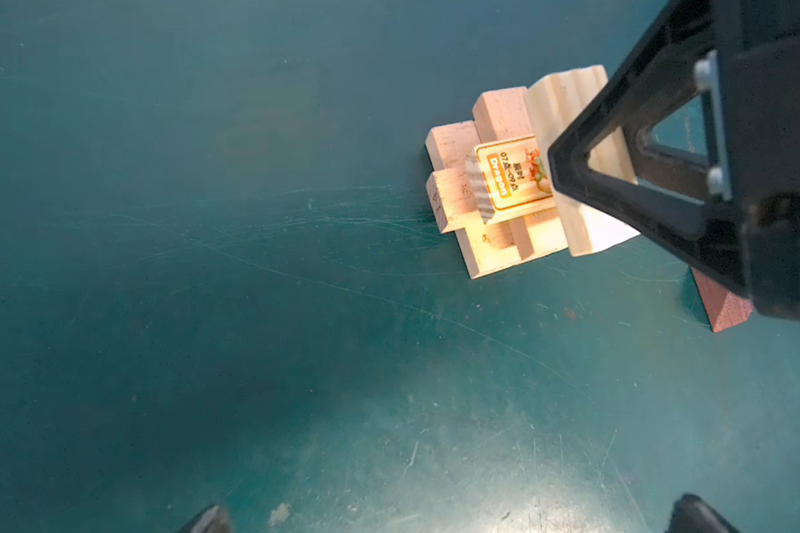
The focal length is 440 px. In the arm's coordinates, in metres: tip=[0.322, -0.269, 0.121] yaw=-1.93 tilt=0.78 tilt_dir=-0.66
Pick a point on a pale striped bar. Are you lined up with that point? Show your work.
Pale striped bar: pixel (566, 102)
Going straight down, the gripper lands at: (374, 464)
Error right in the picture ~ 0.047 m
Error up in the picture ~ 0.113 m
Picture right, in the arm's axes = (cos(yaw), sin(yaw)) = (cos(-1.93), sin(-1.93)) = (-0.352, -0.936)
Picture up, in the arm's axes = (-sin(yaw), cos(yaw)) = (0.936, -0.352)
Move = error right * picture right + error up * picture up = 0.047 * (-0.352, -0.936) + 0.113 * (0.936, -0.352) = (0.089, -0.084) m
Goal = tip + move = (0.322, -0.269) + (0.089, -0.084) = (0.411, -0.353) m
Length of the move = sqrt(0.089**2 + (-0.084)**2) = 0.122 m
Lined up (within 0.02 m)? 0.122 >= 0.02, so no
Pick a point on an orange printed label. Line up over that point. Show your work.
Orange printed label: pixel (501, 177)
Going straight down, the gripper lands at: (374, 464)
Error right in the picture ~ 0.039 m
Error up in the picture ~ 0.103 m
Picture right, in the arm's axes = (cos(yaw), sin(yaw)) = (cos(-1.93), sin(-1.93)) = (-0.352, -0.936)
Picture up, in the arm's axes = (-sin(yaw), cos(yaw)) = (0.936, -0.352)
Move = error right * picture right + error up * picture up = 0.039 * (-0.352, -0.936) + 0.103 * (0.936, -0.352) = (0.083, -0.073) m
Goal = tip + move = (0.322, -0.269) + (0.083, -0.073) = (0.405, -0.342) m
Length of the move = sqrt(0.083**2 + (-0.073)**2) = 0.111 m
Lined up to begin with (within 0.02 m)? 0.111 >= 0.02, so no
